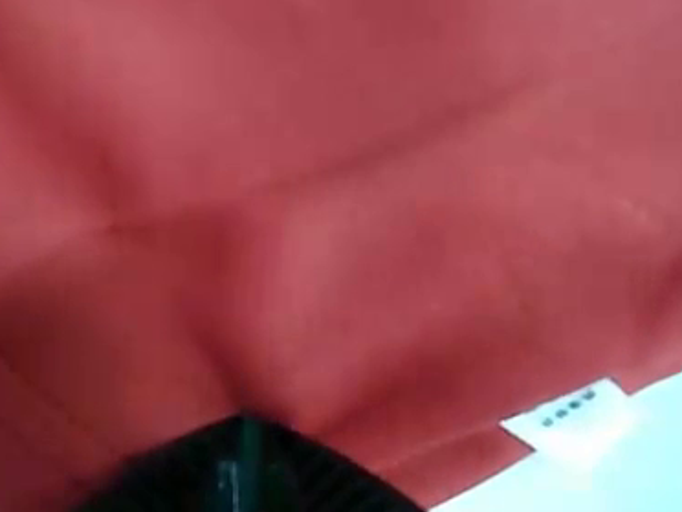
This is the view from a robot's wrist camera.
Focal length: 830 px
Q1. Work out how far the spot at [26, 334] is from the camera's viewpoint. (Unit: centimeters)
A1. 10.7 cm

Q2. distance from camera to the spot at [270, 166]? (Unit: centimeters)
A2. 10.2 cm

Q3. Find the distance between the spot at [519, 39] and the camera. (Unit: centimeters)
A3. 9.8 cm

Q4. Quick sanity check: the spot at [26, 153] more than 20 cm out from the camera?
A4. no

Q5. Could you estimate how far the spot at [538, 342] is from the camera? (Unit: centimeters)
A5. 11.2 cm

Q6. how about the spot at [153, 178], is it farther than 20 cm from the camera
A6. no

